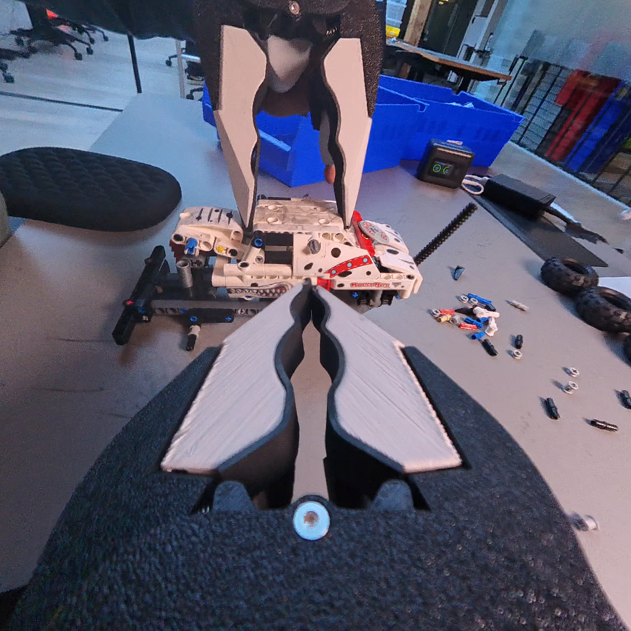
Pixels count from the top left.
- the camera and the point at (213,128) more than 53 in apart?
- No
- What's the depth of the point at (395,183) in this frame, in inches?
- Roughly 20.5 in
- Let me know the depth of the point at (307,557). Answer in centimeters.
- Roughly 4.8 cm
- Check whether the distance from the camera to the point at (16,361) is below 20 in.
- Yes
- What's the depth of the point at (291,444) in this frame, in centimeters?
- Roughly 7.3 cm
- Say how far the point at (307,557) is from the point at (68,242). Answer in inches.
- Roughly 12.7 in
